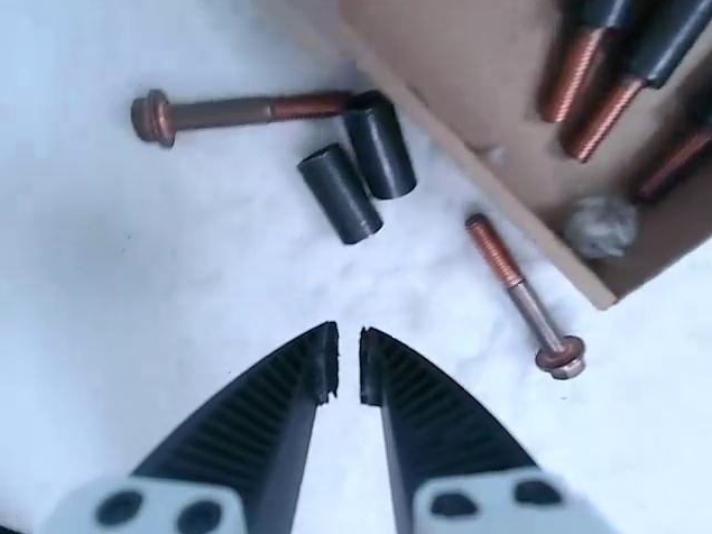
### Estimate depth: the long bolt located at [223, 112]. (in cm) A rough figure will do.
It's roughly 18cm from the lens.

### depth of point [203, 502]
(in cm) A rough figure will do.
Maybe 8cm.

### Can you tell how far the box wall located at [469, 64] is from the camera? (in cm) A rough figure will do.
18cm or so.

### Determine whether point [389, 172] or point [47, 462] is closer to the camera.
Looks like point [389, 172].

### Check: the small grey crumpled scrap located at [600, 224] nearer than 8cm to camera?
No

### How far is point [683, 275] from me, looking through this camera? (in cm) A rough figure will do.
20cm or so.

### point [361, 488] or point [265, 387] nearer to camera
Point [265, 387] is closest.

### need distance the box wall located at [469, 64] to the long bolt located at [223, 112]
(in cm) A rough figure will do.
Around 9cm, point to point.

